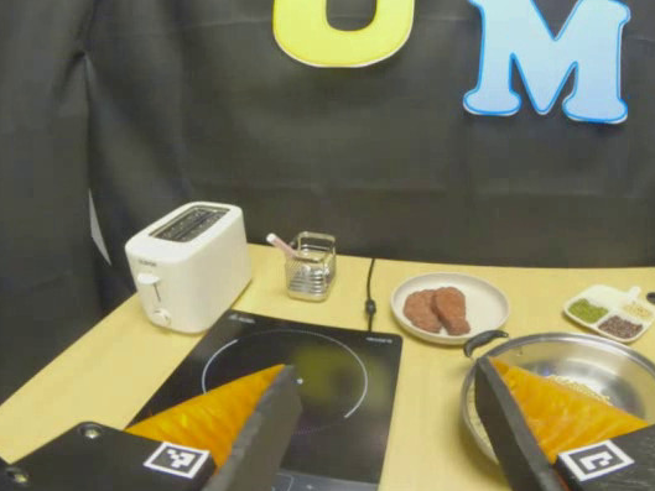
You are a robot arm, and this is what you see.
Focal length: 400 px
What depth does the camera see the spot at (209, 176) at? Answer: 0.955 meters
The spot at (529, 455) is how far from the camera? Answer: 0.085 meters
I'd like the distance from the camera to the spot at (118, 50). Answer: 0.840 meters
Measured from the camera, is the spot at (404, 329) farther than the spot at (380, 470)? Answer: yes
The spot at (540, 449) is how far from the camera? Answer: 0.087 meters
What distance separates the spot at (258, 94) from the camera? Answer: 0.832 meters
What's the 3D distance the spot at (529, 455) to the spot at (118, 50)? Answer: 1.174 meters
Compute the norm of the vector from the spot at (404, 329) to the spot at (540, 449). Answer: 0.606 meters
